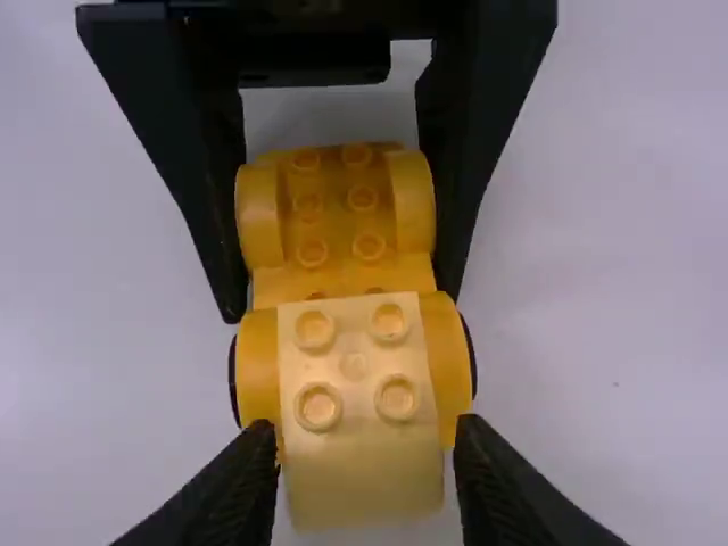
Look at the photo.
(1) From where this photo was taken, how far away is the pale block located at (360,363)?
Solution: about 3.9 in
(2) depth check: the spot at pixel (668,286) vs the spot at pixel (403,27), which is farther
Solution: the spot at pixel (668,286)
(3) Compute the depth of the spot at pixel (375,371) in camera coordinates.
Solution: about 3.9 in
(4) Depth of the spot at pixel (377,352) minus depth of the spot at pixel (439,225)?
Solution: about -1.0 in
